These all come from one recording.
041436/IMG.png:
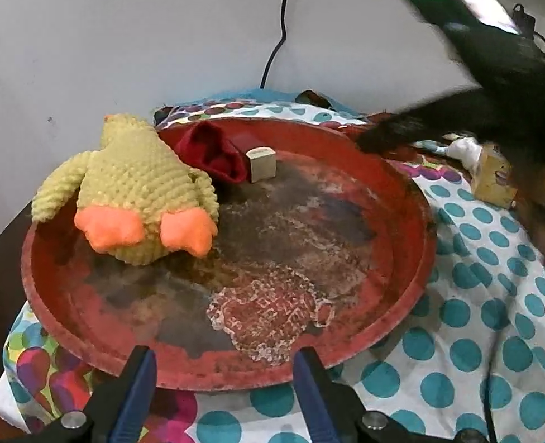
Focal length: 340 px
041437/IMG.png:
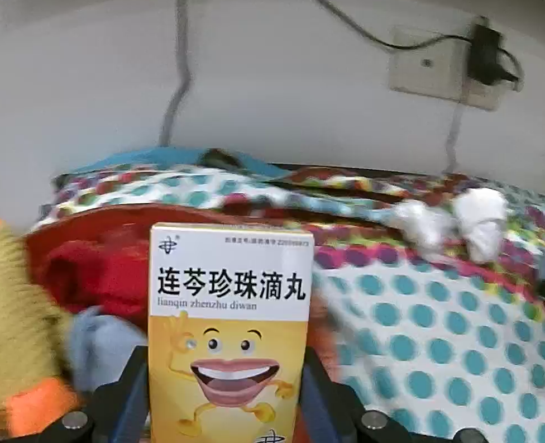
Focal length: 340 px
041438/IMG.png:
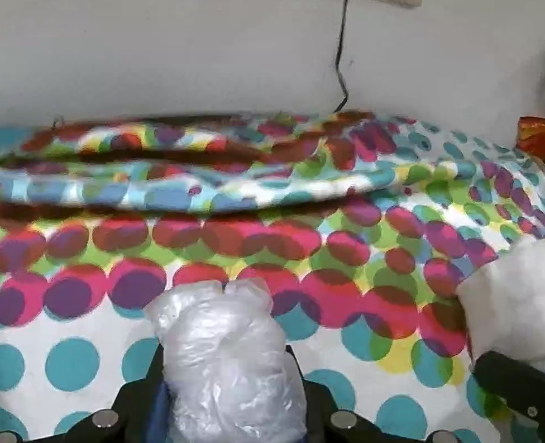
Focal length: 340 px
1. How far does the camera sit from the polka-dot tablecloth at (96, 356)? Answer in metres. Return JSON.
{"estimate_m": 0.117}
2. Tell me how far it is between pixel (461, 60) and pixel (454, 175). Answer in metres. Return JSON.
{"estimate_m": 0.144}
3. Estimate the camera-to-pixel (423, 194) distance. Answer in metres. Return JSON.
{"estimate_m": 0.229}
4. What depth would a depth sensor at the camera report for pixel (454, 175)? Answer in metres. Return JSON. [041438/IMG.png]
{"estimate_m": 0.225}
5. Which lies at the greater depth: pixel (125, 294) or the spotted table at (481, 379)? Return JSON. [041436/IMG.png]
{"estimate": "pixel (125, 294)"}
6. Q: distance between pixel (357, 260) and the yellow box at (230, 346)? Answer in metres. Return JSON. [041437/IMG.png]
{"estimate_m": 0.239}
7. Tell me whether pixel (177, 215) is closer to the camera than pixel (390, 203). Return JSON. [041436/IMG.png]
{"estimate": true}
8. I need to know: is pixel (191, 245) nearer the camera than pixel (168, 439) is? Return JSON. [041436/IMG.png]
{"estimate": false}
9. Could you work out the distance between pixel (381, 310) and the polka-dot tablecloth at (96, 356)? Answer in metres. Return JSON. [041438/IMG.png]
{"estimate_m": 0.128}
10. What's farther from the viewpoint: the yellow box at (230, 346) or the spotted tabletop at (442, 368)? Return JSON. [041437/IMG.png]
{"estimate": "spotted tabletop"}
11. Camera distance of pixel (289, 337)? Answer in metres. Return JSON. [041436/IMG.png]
{"estimate_m": 0.205}
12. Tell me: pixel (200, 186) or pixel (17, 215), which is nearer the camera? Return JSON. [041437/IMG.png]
{"estimate": "pixel (200, 186)"}
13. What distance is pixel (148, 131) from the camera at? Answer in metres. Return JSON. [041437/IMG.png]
{"estimate_m": 0.437}
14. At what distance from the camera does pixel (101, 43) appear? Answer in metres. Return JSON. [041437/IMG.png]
{"estimate_m": 0.357}
